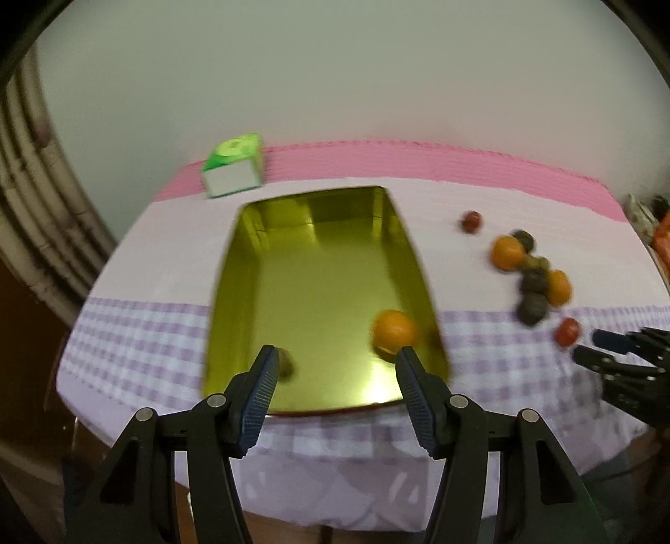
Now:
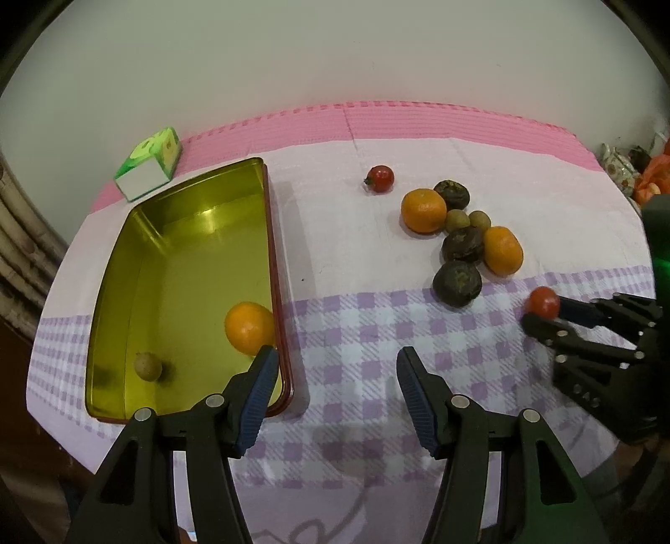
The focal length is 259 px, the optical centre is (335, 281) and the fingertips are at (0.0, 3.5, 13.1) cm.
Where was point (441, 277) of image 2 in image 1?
[522, 304]
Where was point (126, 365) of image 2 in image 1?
[229, 359]
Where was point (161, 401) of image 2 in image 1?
[281, 395]
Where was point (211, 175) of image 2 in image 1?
[332, 193]
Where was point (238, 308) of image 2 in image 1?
[388, 314]
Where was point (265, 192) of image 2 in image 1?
[385, 218]
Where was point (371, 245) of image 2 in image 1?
[469, 275]
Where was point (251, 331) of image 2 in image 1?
[402, 334]
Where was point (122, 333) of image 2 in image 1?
[225, 327]
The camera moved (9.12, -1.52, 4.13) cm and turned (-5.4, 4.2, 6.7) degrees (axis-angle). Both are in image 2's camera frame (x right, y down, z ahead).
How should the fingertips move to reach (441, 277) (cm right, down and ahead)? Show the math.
In image 1: (522, 304)
Lens distortion: too large to triangulate
Depth ≈ 17.5 cm
Right of the camera ≈ 7.6 cm
Down from the camera ≈ -0.3 cm
Offset = (right, down, depth) - fingertips = (7.6, -0.3, 17.5) - (0.0, 3.5, 13.1) = (7.6, -3.8, 4.4) cm
Is that point where the fingertips would close? no
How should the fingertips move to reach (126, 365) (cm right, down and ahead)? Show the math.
In image 1: (229, 359)
Lens distortion: too large to triangulate
Depth ≈ 17.0 cm
Right of the camera ≈ -19.3 cm
Down from the camera ≈ 7.7 cm
Offset = (right, down, depth) - fingertips = (-19.3, 7.7, 17.0) - (0.0, 3.5, 13.1) = (-19.3, 4.2, 3.9) cm
Is that point where the fingertips would close? no
